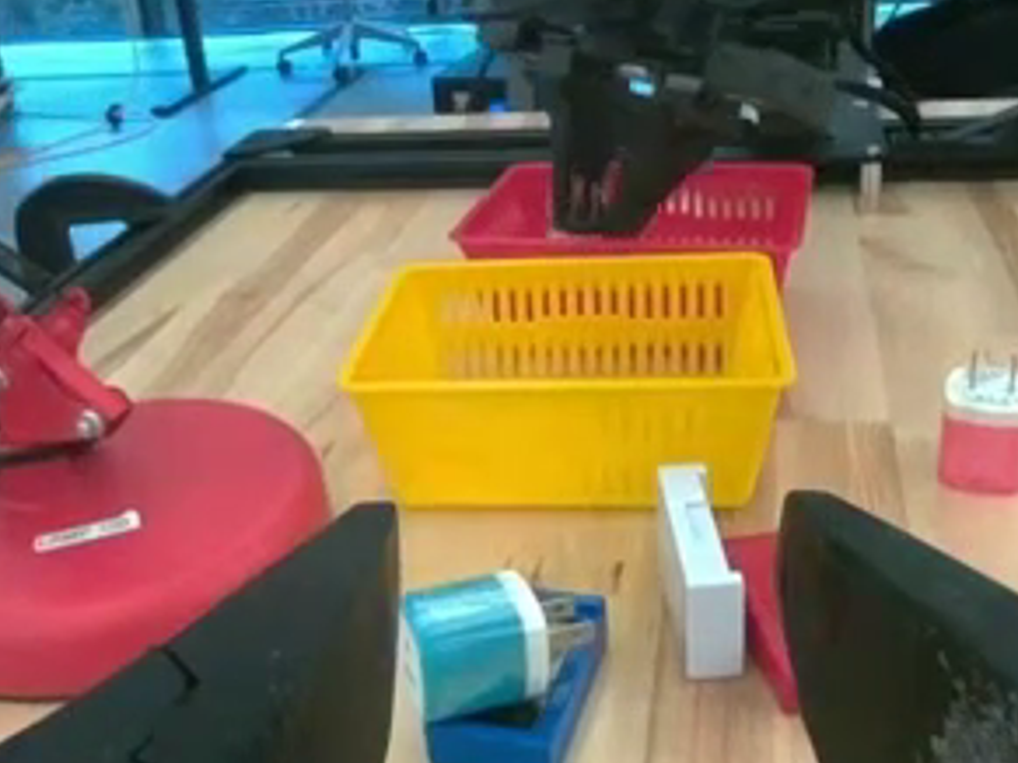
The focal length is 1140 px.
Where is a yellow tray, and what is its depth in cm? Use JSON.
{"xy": [540, 432], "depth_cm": 38.2}
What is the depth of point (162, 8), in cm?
493.3
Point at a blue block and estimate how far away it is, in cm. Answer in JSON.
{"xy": [495, 750], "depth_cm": 29.1}
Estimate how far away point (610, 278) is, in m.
0.464
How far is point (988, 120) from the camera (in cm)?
70.7
